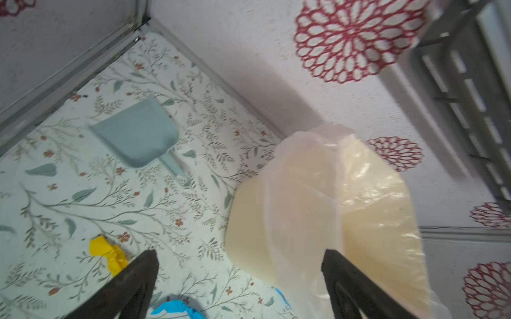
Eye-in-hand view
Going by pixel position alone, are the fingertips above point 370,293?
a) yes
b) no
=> a
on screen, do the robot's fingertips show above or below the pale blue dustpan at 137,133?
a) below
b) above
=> a
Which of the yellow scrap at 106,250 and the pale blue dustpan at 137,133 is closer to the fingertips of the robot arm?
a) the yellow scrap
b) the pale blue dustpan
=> a
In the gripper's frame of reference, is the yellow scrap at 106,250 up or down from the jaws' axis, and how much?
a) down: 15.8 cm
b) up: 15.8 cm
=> a
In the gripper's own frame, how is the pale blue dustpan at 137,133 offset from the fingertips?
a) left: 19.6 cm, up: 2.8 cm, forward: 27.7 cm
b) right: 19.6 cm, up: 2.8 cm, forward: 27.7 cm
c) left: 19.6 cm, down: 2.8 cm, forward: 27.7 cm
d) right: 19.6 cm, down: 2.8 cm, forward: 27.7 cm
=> c
